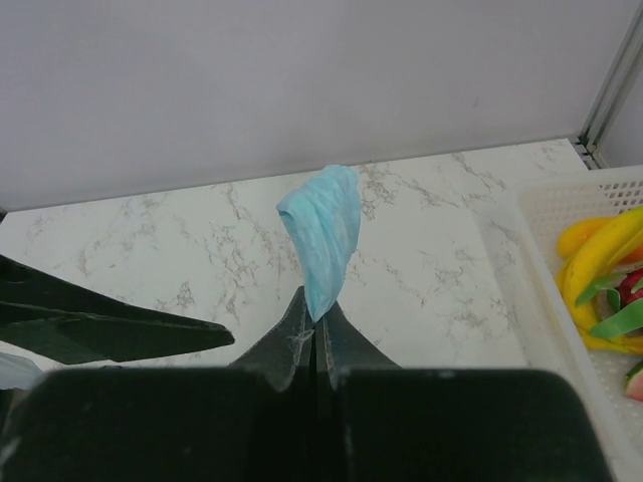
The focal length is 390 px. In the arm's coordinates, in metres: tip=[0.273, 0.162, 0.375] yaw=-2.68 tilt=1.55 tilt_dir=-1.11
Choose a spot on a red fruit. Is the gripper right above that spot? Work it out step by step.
Red fruit: pixel (628, 296)
Where the gripper would land: (314, 296)
Offset right in the image ≈ 0.293 m
Offset up in the image ≈ 0.141 m
Image right, in the arm's axes = (cos(yaw), sin(yaw)) = (cos(-2.68), sin(-2.68)) = (-0.895, -0.445)
Image up, in the arm's axes = (-sin(yaw), cos(yaw)) = (0.445, -0.895)
Move = offset right * image right + offset up * image up = 0.293 * (-0.895, -0.445) + 0.141 * (0.445, -0.895) = (-0.199, -0.257) m
Target = tip + move = (0.273, 0.162) + (-0.199, -0.257) = (0.074, -0.095) m
Length of the move = sqrt((-0.199)^2 + (-0.257)^2) = 0.325 m
Lined up (within 0.02 m)? 0.325 >= 0.02, so no
